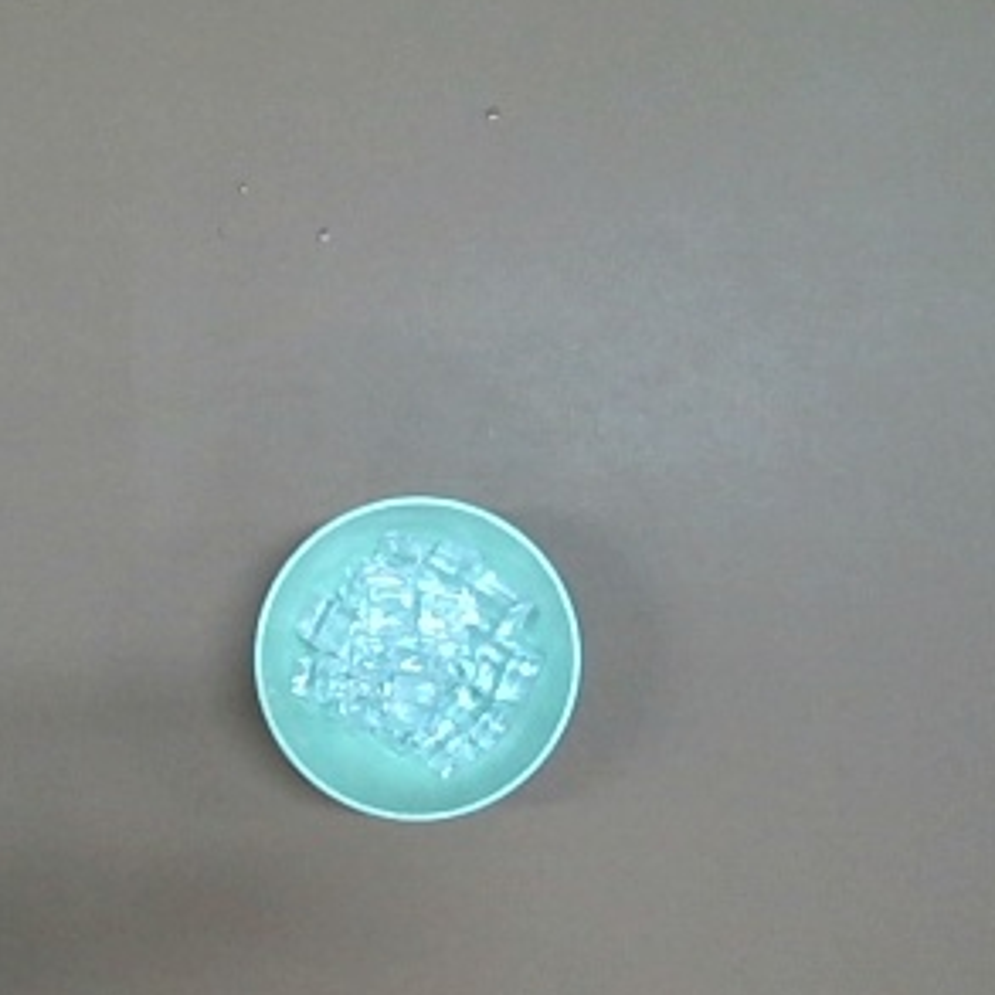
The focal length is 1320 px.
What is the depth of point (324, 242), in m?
0.569
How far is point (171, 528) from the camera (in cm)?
58.8
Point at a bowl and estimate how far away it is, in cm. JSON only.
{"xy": [348, 765], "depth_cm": 57.2}
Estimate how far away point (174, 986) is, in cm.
61.9
